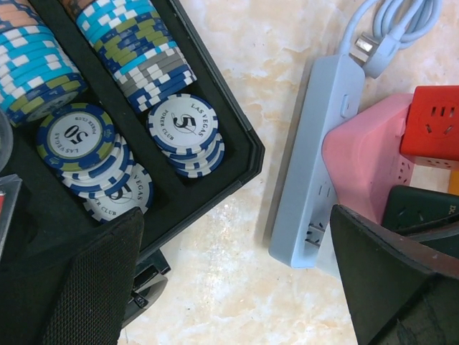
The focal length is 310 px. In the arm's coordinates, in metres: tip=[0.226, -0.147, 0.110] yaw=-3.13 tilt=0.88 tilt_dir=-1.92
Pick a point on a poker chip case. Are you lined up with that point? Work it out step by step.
Poker chip case: at (186, 197)
Going straight down, the gripper lands at: (210, 200)
Gap right in the image ≈ -0.015 m
Gap up in the image ≈ 0.002 m
Image right, in the arm's axes = (cos(yaw), sin(yaw)) = (cos(-3.13), sin(-3.13)) = (-1.000, -0.012)
Image up, in the arm's axes = (-sin(yaw), cos(yaw)) = (0.012, -1.000)
Move = gap right · image right + gap up · image up = -0.015 · (-1.000, -0.012) + 0.002 · (0.012, -1.000) = (0.015, -0.002) m
New position = tip + move = (0.226, -0.147) + (0.015, -0.002) = (0.241, -0.149) m
Distance to move = √(0.015² + (-0.002)²) = 0.015 m
Lined up (within 0.02 m)? 0.015 < 0.02, so yes
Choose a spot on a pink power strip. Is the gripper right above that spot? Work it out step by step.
Pink power strip: at (367, 167)
Going straight down, the gripper lands at: (210, 200)
Gap right in the image ≈ 0.120 m
Gap up in the image ≈ 0.019 m
Image right, in the arm's axes = (cos(yaw), sin(yaw)) = (cos(-3.13), sin(-3.13)) = (-1.000, -0.012)
Image up, in the arm's axes = (-sin(yaw), cos(yaw)) = (0.012, -1.000)
Move = gap right · image right + gap up · image up = 0.120 · (-1.000, -0.012) + 0.019 · (0.012, -1.000) = (-0.120, -0.020) m
New position = tip + move = (0.226, -0.147) + (-0.120, -0.020) = (0.106, -0.167) m
Distance to move = √((-0.120)² + (-0.020)²) = 0.122 m
Lined up (within 0.02 m)? 0.122 ≥ 0.02, so no
